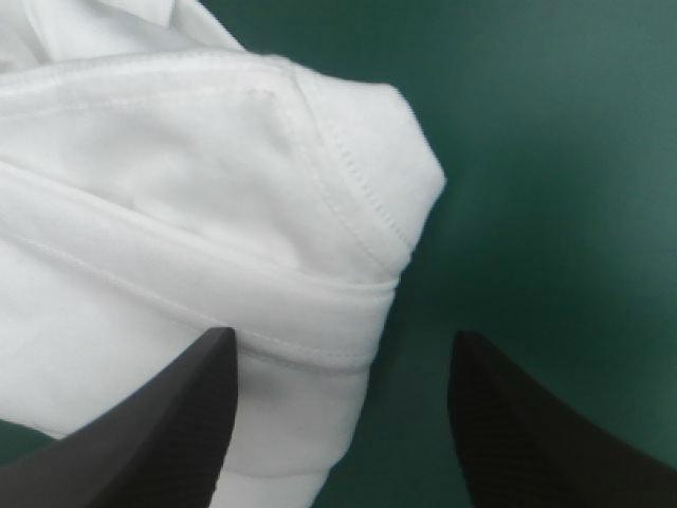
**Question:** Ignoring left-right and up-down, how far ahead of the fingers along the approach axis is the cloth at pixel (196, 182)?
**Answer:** 0.7 in.

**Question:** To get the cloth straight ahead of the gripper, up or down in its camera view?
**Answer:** Up.

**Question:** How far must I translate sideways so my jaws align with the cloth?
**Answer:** 1.4 in to the left.

